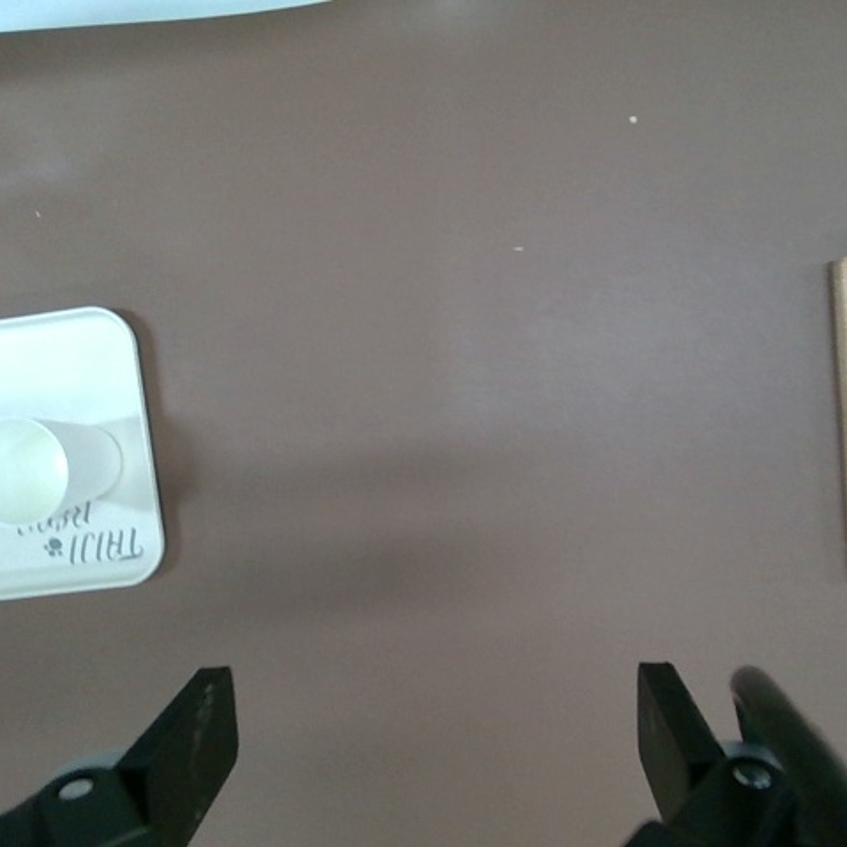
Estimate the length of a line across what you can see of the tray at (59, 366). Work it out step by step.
Real span ≈ 22.1 cm
Opposite edges: (9, 319), (40, 593)
Span in pixels = √((40 - 9)² + (593 - 319)²) = 276 px
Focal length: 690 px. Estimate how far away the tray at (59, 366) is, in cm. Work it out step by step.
Distance = focal length × real span / span in pixels = 690 × 22.1 / 276 = 55.3 cm
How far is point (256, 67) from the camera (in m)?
0.523
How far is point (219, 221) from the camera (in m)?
0.529
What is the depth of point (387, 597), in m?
0.531
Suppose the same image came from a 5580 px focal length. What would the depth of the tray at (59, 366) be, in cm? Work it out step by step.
Distance = focal length × real span / span in pixels = 5580 × 22.1 / 276 = 446.8 cm
